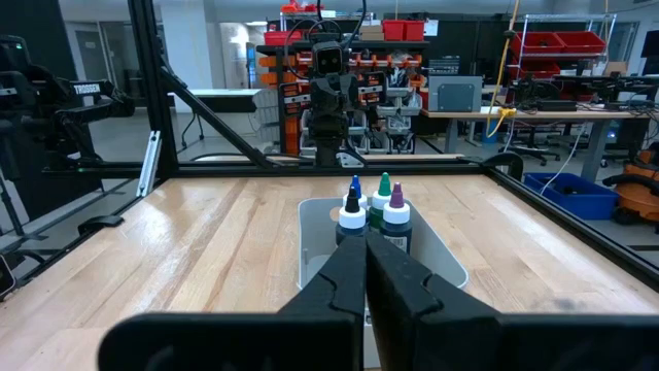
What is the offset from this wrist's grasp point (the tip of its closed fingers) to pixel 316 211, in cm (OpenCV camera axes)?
(-3.0, 1.3, 33.2)

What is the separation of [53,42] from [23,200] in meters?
1.138

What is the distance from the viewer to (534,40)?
337.9cm

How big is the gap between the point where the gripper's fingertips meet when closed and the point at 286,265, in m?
0.332

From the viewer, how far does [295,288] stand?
382 millimetres

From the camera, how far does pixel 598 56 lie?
318.4cm

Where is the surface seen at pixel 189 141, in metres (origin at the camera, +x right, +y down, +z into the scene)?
(-1.614, -0.529, 3.786)

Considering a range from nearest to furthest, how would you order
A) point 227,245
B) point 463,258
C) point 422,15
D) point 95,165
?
point 463,258, point 227,245, point 95,165, point 422,15

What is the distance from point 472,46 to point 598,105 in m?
1.750

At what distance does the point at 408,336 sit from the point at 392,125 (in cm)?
230.6

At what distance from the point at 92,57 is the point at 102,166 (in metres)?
4.161

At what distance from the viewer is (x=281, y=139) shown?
8.842ft

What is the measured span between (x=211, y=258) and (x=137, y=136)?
150.44 inches

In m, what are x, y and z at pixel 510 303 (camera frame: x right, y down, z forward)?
(0.191, 0.123, 0.352)

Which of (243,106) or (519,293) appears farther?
(243,106)

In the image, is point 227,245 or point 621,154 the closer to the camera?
point 227,245

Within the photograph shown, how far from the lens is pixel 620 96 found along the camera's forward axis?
299.5cm

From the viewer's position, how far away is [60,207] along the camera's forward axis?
2520 millimetres

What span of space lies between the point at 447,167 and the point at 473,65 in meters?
3.746

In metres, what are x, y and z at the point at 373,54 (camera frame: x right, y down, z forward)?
(0.282, -0.896, 2.218)

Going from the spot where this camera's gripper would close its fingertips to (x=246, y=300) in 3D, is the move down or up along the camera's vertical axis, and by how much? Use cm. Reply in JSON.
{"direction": "down", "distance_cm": 10.4}

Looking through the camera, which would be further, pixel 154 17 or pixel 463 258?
pixel 154 17

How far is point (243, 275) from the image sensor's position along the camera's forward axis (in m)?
0.404

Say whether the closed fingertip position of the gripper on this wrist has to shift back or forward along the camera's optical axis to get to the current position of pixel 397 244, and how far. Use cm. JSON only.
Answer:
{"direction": "forward", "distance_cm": 24.7}

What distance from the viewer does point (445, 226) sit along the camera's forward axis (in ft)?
1.719

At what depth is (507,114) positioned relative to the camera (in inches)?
87.41

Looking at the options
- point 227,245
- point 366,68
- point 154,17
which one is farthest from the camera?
point 366,68
